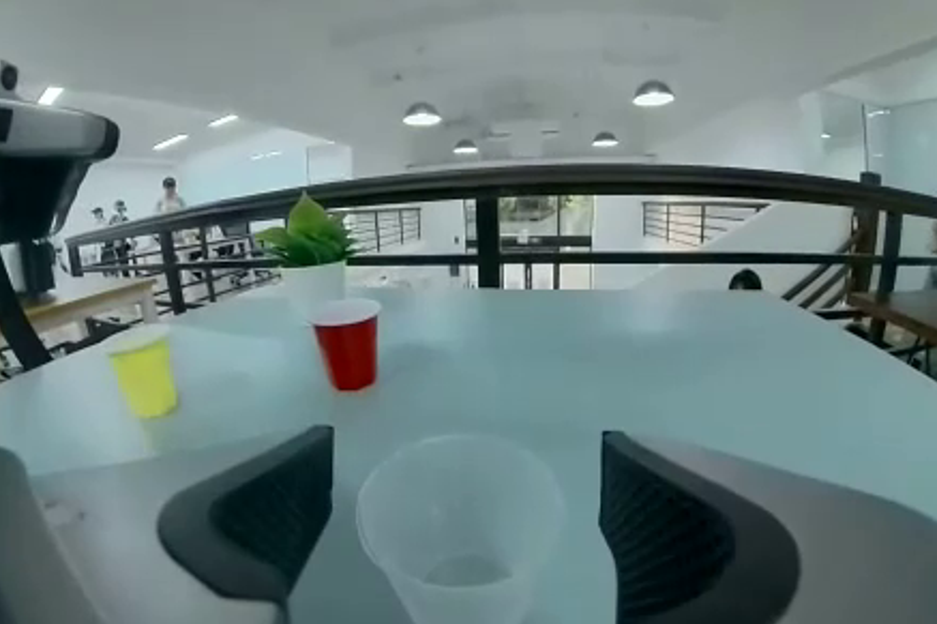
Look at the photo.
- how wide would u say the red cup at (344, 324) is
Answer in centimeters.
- Approximately 5.5 centimeters
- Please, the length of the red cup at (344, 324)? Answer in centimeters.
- Approximately 9.8 centimeters
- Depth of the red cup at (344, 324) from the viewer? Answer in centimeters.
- Approximately 29.8 centimeters
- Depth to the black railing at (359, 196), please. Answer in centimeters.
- Approximately 88.6 centimeters
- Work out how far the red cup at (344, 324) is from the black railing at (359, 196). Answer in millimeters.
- Approximately 675 millimeters
